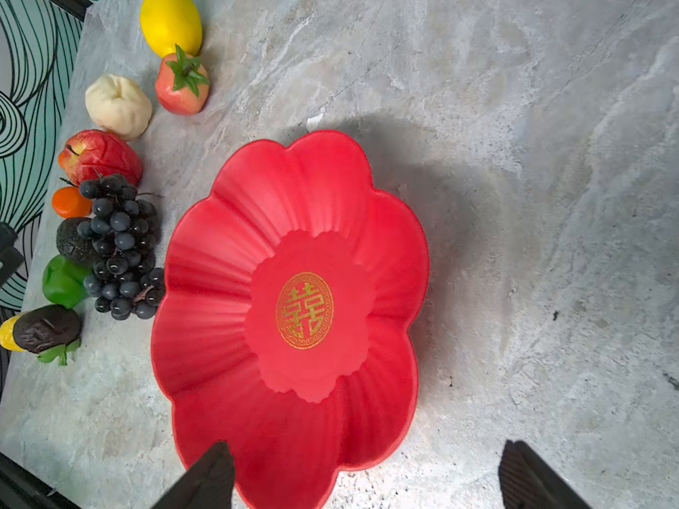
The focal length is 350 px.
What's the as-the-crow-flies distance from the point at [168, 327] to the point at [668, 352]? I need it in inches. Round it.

14

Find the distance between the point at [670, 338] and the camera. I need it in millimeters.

175

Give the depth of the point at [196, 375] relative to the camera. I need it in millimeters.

302

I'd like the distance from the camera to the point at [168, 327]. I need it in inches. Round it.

12

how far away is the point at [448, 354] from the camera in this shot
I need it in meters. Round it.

0.23

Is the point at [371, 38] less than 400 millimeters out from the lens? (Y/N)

Y

